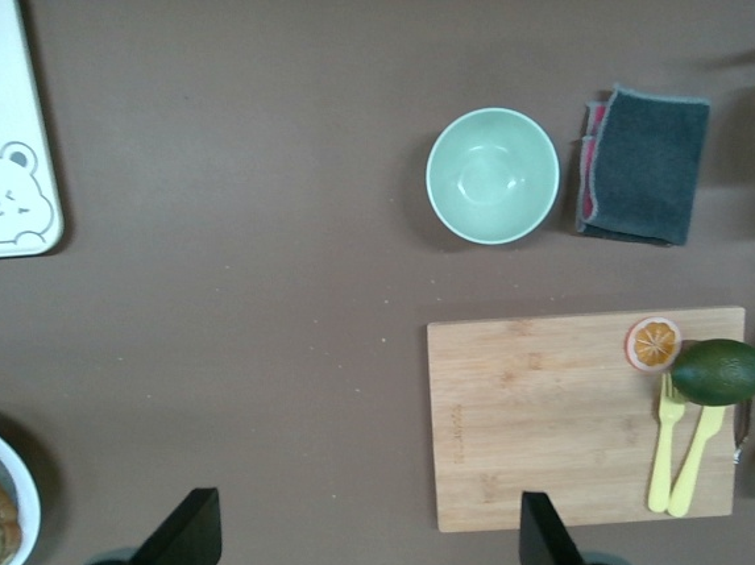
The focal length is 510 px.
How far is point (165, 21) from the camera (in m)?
0.487
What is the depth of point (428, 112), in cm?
50.2
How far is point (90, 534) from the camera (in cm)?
59.1
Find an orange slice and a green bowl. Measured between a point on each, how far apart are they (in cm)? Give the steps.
Orange slice: pixel (652, 343), depth ≈ 52.4 cm
Green bowl: pixel (492, 167), depth ≈ 49.6 cm
Difference across the image ≈ 24.3 cm
Depth difference = 52.4 - 49.6 = 2.8 cm
Straight-line distance = √(difference across the image² + depth difference²) = √(24.3² + 2.8²) = 24.5 cm
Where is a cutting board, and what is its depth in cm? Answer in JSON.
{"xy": [542, 404], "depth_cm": 54.1}
